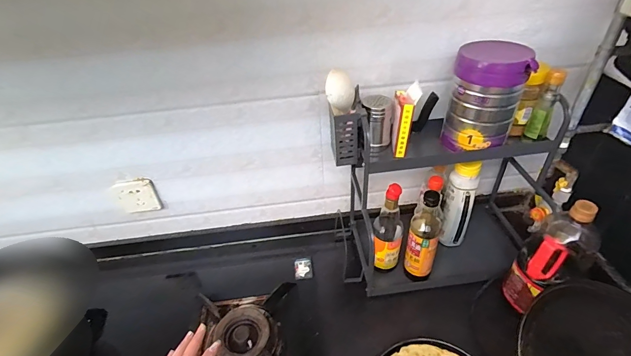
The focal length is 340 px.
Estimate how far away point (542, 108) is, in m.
0.648
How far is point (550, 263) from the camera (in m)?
0.627
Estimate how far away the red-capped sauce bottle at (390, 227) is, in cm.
78.2
